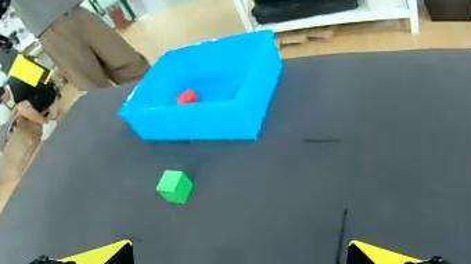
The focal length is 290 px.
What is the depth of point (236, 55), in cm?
47.4
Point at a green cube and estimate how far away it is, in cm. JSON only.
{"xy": [172, 185], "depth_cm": 35.1}
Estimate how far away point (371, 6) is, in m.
1.53
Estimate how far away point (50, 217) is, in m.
0.45
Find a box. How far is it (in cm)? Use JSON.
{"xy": [227, 119], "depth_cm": 36.7}
